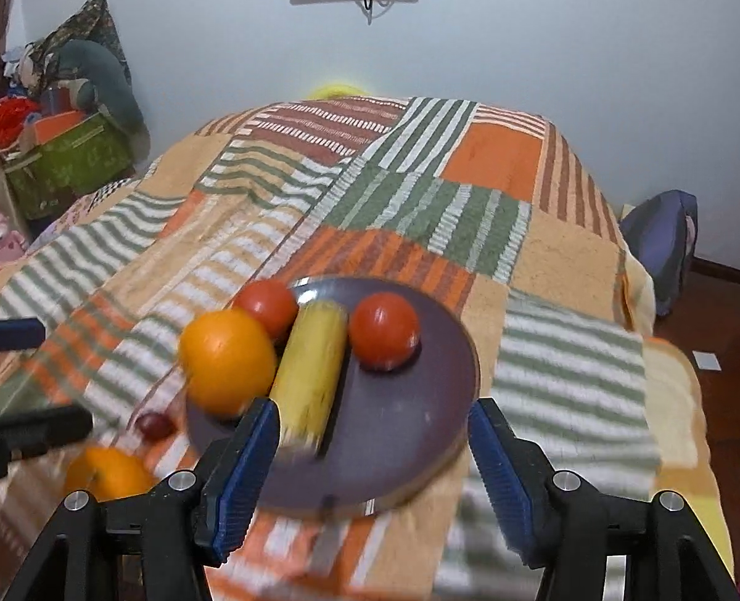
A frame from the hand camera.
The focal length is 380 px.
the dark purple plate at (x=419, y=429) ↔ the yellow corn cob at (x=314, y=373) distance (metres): 0.069
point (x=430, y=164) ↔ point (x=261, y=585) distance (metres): 0.456
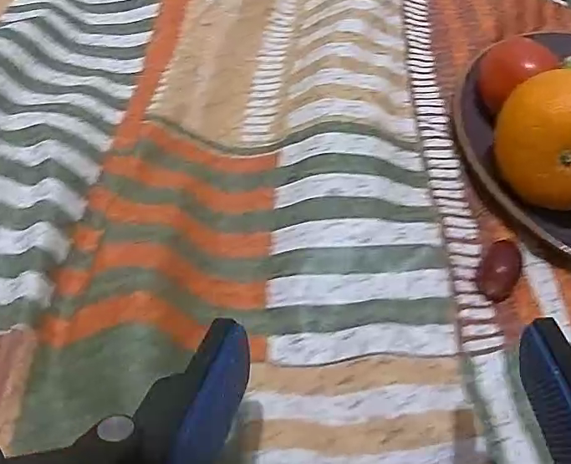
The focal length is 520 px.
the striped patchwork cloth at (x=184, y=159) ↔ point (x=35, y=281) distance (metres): 0.093
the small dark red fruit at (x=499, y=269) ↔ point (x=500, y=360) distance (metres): 0.039
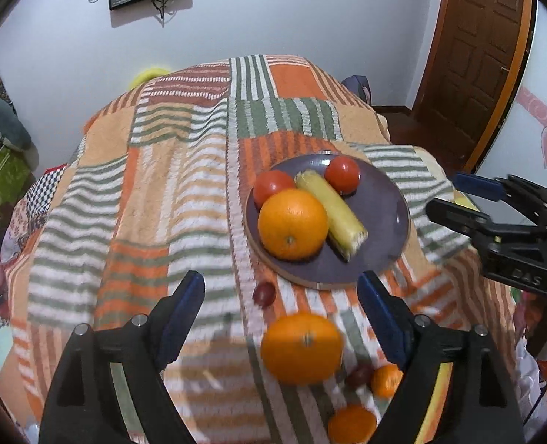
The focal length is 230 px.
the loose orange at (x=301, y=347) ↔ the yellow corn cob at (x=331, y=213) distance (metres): 0.136
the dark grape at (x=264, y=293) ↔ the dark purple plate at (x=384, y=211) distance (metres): 0.173
